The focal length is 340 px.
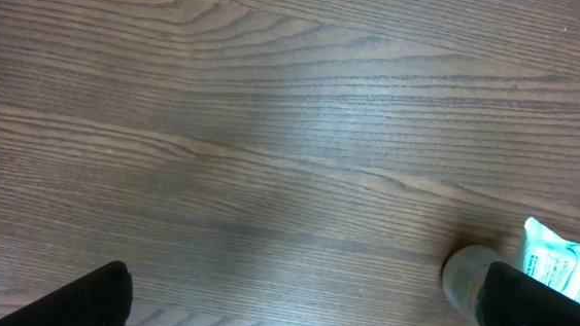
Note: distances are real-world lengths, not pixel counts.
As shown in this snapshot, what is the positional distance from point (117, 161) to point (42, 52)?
112mm

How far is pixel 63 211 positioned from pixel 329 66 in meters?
0.273

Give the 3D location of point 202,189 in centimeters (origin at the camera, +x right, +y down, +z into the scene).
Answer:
(-7.9, 2.4, 30.8)

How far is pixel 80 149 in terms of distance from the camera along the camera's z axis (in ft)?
0.991

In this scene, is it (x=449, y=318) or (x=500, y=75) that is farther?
(x=449, y=318)

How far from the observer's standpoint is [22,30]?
0.957 ft

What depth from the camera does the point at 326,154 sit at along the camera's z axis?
12.15 inches

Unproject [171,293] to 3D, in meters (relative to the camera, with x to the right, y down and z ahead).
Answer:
(-0.111, 0.122, 0.316)

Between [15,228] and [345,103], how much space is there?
31.8 cm

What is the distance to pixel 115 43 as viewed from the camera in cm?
29.5

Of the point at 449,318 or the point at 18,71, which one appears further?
the point at 449,318

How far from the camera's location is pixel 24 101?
0.297 m

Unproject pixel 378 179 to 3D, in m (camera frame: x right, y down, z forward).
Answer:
(0.083, 0.015, 0.312)

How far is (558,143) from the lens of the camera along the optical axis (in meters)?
0.314

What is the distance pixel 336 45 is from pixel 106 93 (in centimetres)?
20.8

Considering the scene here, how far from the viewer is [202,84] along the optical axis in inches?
11.81

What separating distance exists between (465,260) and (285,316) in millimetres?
177

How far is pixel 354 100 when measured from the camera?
305mm

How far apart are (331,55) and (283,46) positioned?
43mm

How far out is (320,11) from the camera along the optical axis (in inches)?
11.70
